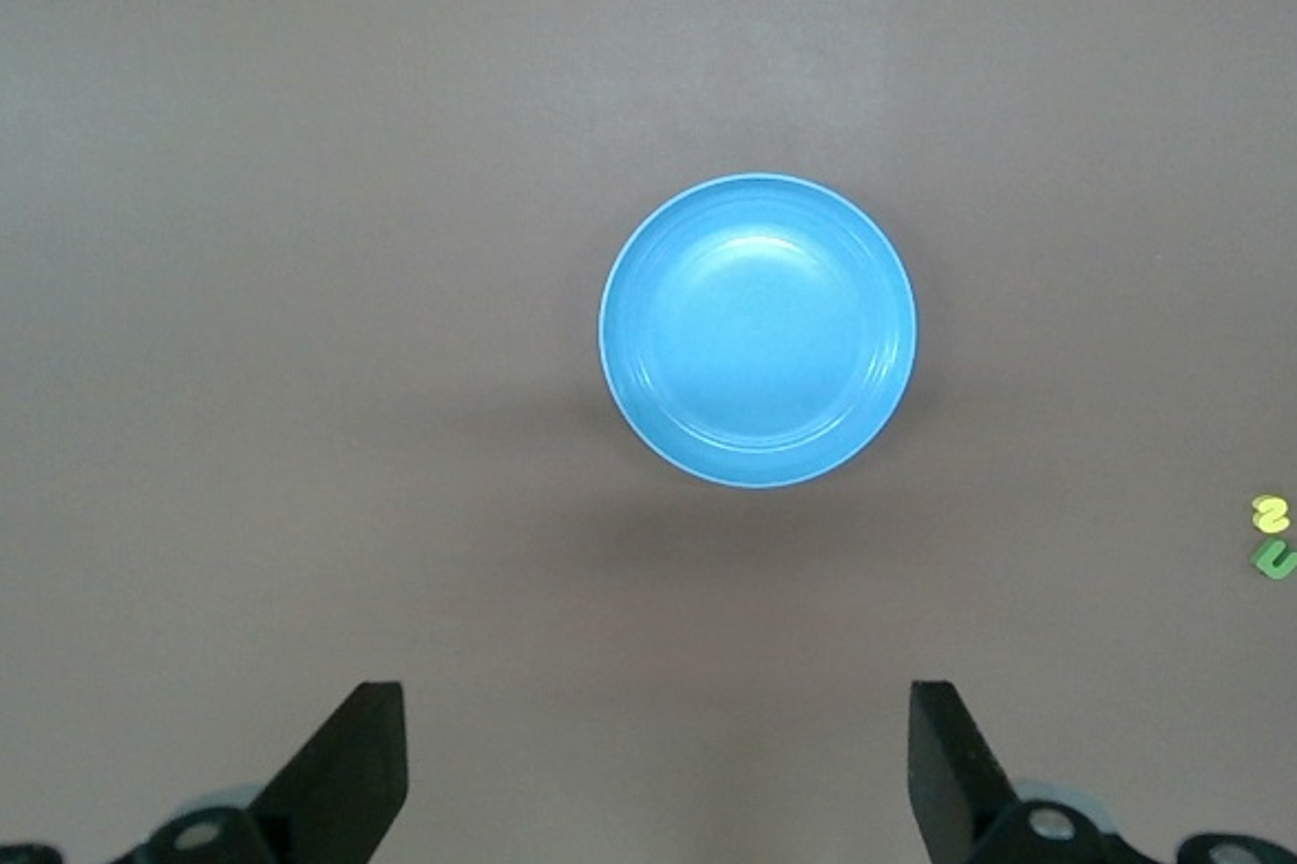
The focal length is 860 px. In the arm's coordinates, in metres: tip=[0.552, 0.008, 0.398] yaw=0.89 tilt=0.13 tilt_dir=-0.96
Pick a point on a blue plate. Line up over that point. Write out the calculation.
Blue plate: at (758, 332)
Where the gripper would land: (719, 343)
Offset right in the picture ≈ 0.025 m
Offset up in the picture ≈ 0.007 m
Picture right, in the arm's axes = (cos(yaw), sin(yaw)) = (cos(0.89), sin(0.89)) = (0.629, 0.777)
Picture up, in the arm's axes = (-sin(yaw), cos(yaw)) = (-0.777, 0.629)
Move = offset right × picture right + offset up × picture up = 0.025 × (0.629, 0.777) + 0.007 × (-0.777, 0.629) = (0.010, 0.024) m
New position = tip + move = (0.552, 0.008) + (0.010, 0.024) = (0.562, 0.032) m
Length of the move = √(0.010² + 0.024²) = 0.026 m
Lined up already (within 0.02 m)? 0.026 ≥ 0.02, so no
